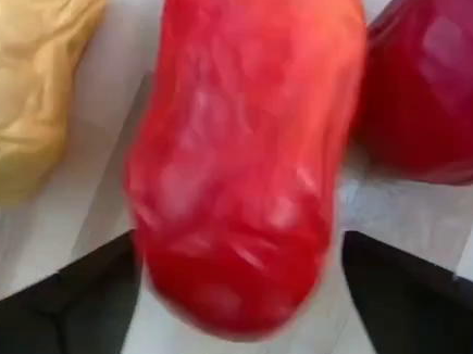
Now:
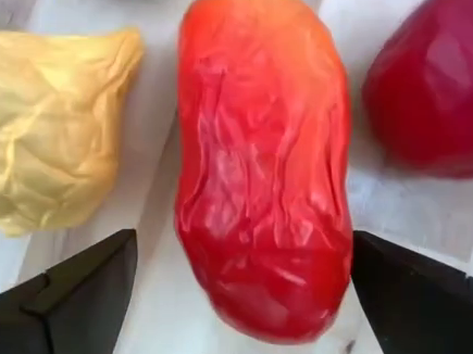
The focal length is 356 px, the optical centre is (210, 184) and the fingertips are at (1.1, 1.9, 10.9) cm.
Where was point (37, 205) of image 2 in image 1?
out of view
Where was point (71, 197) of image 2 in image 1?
out of view
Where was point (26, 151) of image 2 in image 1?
out of view
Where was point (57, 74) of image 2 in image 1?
out of view
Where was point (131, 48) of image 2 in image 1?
out of view
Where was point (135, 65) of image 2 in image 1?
[96, 14]
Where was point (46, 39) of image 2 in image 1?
out of view
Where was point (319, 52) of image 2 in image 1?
out of view
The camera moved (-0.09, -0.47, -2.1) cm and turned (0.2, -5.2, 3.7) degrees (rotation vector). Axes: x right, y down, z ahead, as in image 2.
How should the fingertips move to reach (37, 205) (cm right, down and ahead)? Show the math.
In image 1: out of view, so can't triangulate
Estimated depth ≈ 10.3 cm
Right of the camera = (x - centre x) · depth / focal length = (37 - 210) · 10.3 / 356 = -5.0 cm
Down from the camera = (y - centre y) · depth / focal length = (205 - 184) · 10.3 / 356 = 0.6 cm
Offset = (right, down, depth) - fingertips = (-5.0, 0.6, 10.3) - (1.1, 1.9, 10.9) = (-6.1, -1.3, -0.6) cm
Is that point where the fingertips would close? no
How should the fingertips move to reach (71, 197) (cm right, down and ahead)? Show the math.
In image 1: out of view, so can't triangulate
Estimated depth ≈ 10.9 cm
Right of the camera = (x - centre x) · depth / focal length = (71 - 210) · 10.9 / 356 = -4.3 cm
Down from the camera = (y - centre y) · depth / focal length = (197 - 184) · 10.9 / 356 = 0.4 cm
Offset = (right, down, depth) - fingertips = (-4.3, 0.4, 10.9) - (1.1, 1.9, 10.9) = (-5.4, -1.5, 0.0) cm
Is that point where the fingertips would close? no
